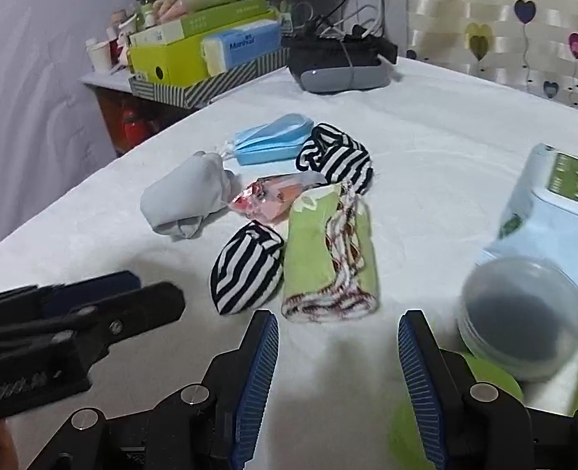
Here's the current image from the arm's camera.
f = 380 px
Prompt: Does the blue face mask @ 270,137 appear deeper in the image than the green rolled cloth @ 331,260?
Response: Yes.

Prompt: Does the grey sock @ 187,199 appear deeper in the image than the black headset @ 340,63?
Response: No.

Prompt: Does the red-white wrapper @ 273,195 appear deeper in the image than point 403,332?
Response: Yes.

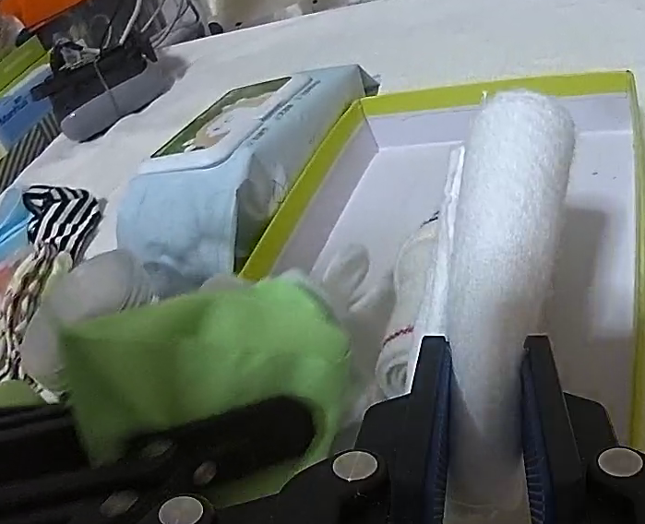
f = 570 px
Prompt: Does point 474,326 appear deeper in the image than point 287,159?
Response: No.

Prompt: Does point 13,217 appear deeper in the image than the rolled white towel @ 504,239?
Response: Yes.

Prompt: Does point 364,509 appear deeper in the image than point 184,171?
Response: No.

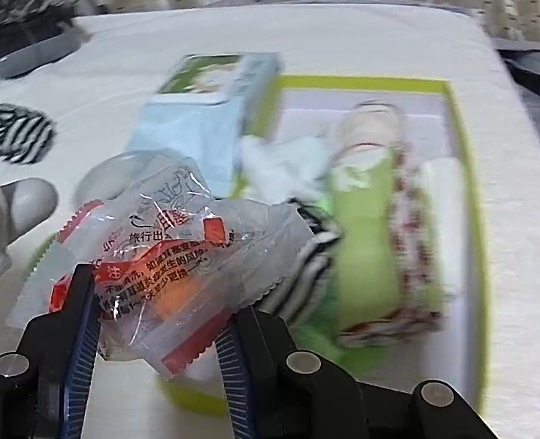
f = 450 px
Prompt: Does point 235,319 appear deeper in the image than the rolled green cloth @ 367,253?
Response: No.

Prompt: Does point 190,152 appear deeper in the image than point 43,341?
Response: Yes.

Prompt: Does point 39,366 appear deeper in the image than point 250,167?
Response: No.

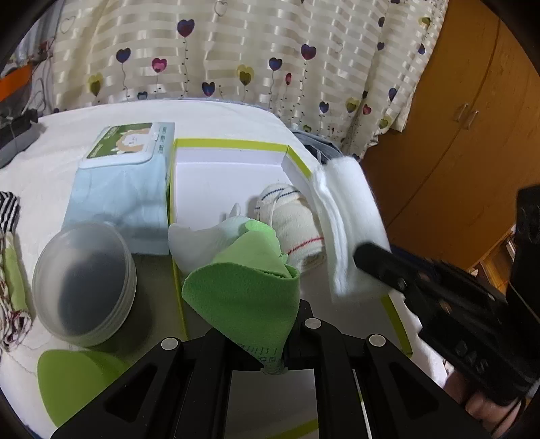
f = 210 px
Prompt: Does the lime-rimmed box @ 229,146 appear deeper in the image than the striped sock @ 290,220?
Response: Yes.

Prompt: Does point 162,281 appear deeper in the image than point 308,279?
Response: No.

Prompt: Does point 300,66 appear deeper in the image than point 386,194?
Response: No.

